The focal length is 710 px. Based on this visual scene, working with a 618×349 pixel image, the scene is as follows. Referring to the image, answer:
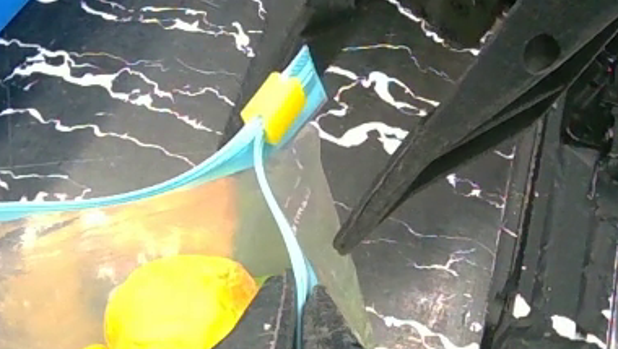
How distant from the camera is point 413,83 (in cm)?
49.1

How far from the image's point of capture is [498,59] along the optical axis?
16.8 centimetres

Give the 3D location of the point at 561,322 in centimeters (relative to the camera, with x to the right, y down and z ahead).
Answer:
(15.6, 9.1, 42.7)

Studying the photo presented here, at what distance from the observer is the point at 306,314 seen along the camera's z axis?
0.410 feet

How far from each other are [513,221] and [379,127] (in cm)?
10.6

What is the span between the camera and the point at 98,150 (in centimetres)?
43.8

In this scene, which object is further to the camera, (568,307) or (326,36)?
(568,307)

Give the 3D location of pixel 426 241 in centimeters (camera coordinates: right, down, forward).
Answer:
(7.4, 4.2, 43.9)

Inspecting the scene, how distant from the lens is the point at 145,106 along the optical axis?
45.6cm

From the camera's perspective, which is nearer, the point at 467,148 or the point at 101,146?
the point at 467,148

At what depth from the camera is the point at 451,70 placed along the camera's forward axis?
0.50m

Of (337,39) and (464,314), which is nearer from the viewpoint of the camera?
(337,39)

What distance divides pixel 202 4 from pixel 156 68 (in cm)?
6.3

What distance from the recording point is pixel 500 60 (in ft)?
0.55

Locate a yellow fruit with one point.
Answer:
(176, 310)

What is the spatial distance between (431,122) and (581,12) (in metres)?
0.04

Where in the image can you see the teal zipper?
(119, 205)

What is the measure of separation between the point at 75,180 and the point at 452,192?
0.778 feet

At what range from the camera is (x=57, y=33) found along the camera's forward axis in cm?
47.2
